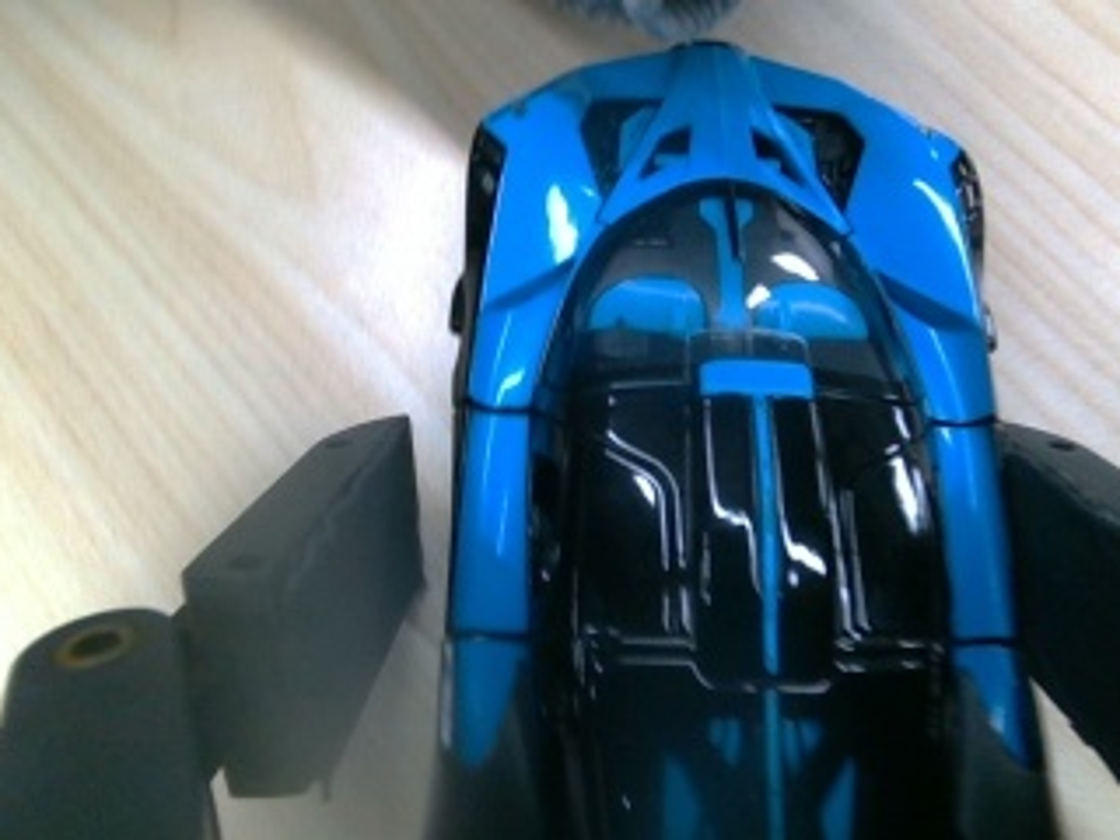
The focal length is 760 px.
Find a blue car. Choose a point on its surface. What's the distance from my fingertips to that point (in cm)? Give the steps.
Where the fingertips would meet: at (681, 463), depth: about 11.2 cm
Blue car: at (733, 673), depth: about 6.6 cm
Forward = object depth - fingertip depth = 6.6 - 11.2 = -4.6 cm
Right of the fingertips: about 0.1 cm
Down from the fingertips: about 1.6 cm
Total distance = sqrt(forward^2 + right^2 + down^2) = sqrt((-4.6)^2 + 0.1^2 + 1.6^2) = 4.9 cm
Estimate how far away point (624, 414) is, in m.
0.074
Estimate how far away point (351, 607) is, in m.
0.072
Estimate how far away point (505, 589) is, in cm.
7.2
